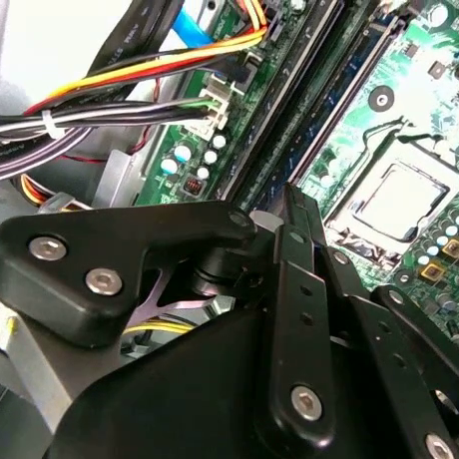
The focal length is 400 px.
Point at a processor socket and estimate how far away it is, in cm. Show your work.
Pixel: (403, 187)
Edges: (364, 242), (426, 149)
Span in pixels = √((426 − 364)² + (242 − 149)²) = 112 px
Physical span ≈ 5.7 cm
Distance from the camera = focal length × physical span ÷ span in pixels = 400 × 5.7 ÷ 112 = 20.4 cm
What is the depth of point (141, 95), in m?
0.192
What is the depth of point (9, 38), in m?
0.185
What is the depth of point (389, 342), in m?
0.088
